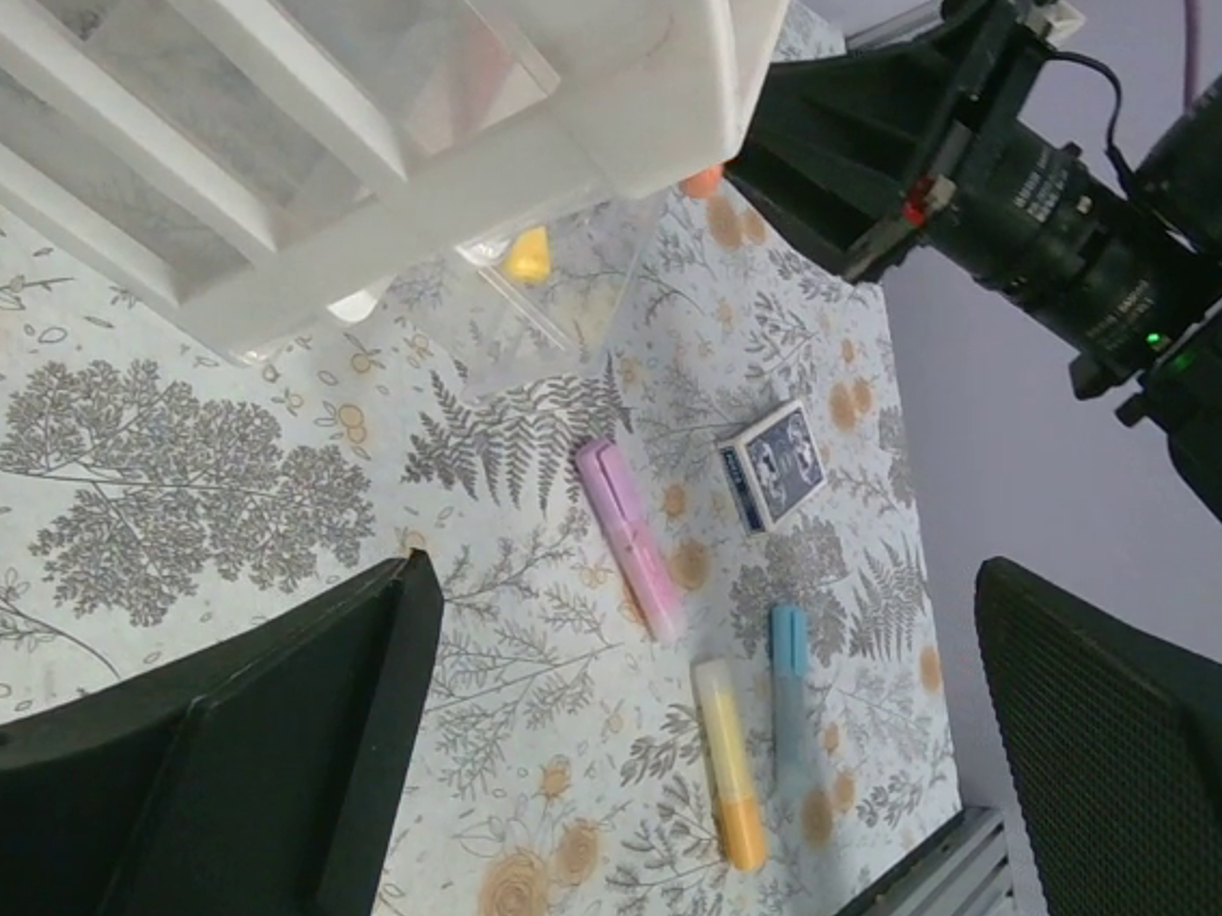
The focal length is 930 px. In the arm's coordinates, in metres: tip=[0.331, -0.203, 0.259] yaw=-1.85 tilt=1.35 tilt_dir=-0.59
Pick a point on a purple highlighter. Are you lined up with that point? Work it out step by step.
Purple highlighter: pixel (611, 492)
Spot straight below the gripper: (75, 653)
Error right in the image ≈ 0.226 m
Error up in the image ≈ 0.100 m
Image right, in the arm's axes = (cos(yaw), sin(yaw)) = (cos(-1.85), sin(-1.85)) = (-0.276, -0.961)
Image up, in the arm's axes = (-sin(yaw), cos(yaw)) = (0.961, -0.276)
Move = error right × image right + error up × image up = 0.226 × (-0.276, -0.961) + 0.100 × (0.961, -0.276) = (0.034, -0.245) m
New position = tip + move = (0.331, -0.203) + (0.034, -0.245) = (0.365, -0.448) m
Distance to move = √(0.034² + (-0.245)²) = 0.247 m
Lined up (within 0.02 m)? 0.247 ≥ 0.02, so no
